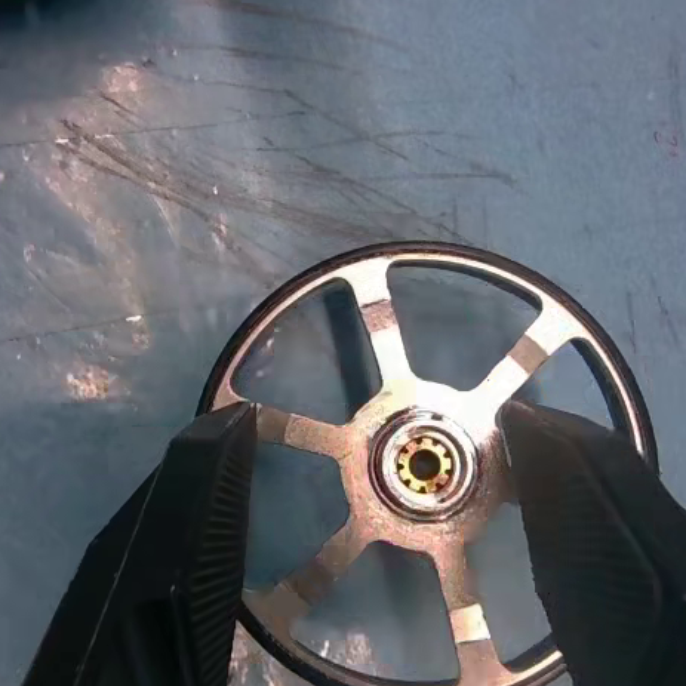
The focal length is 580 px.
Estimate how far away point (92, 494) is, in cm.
11.4
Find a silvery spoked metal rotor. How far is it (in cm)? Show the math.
Pixel: (418, 455)
Edges: (316, 682), (502, 258)
Size in the image = sqrt((502 - 316)**2 + (682 - 258)**2) = 463 px
Physical size ~ 8.0 cm
Depth = focal length * physical size / size in the image = 580 * 8.0 / 463 = 10.0 cm
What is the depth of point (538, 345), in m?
0.103
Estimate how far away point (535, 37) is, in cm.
14.2
